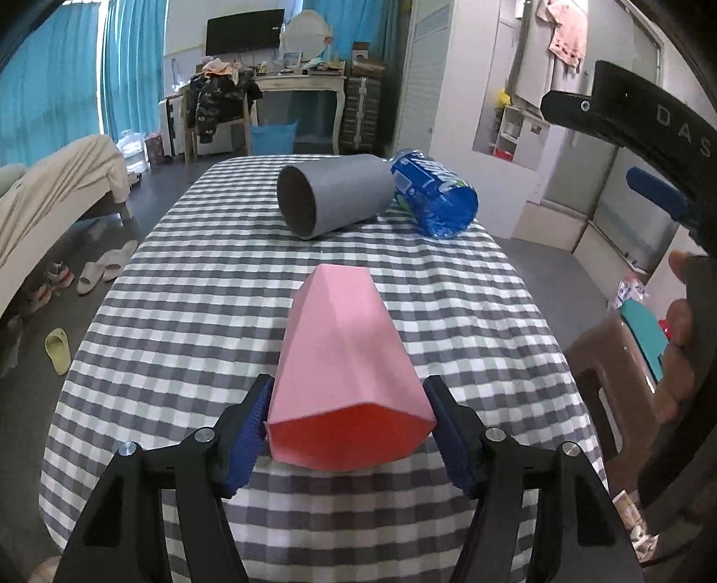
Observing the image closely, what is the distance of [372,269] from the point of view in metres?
0.233

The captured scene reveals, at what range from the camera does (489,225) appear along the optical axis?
1387 mm

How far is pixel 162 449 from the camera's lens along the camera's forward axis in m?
0.059

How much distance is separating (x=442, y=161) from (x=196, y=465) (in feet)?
4.374

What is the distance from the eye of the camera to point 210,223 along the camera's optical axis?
268 mm

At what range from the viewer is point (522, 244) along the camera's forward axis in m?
1.462

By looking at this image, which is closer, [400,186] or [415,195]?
[415,195]

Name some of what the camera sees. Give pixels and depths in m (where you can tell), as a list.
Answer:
- blue-labelled water bottle [434,194]
- pink faceted cup [345,360]: 0.097 m
- checkered tablecloth [199,292]: 0.193 m
- brown stool [609,360]
- grey cup [334,194]: 0.225 m

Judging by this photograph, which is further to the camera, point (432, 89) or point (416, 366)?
point (432, 89)

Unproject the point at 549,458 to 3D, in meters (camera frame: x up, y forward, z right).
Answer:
(-0.051, 0.061, 0.061)

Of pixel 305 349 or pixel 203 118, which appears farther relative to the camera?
pixel 203 118

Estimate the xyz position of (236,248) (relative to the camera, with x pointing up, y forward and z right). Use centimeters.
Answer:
(4.0, 23.8, -11.1)

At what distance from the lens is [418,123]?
1260 mm

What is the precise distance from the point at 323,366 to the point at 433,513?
0.096m

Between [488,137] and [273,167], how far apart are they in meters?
1.108

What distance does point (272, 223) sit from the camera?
0.900 ft

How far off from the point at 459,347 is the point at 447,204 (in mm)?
144

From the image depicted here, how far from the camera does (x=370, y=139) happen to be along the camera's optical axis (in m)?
2.100
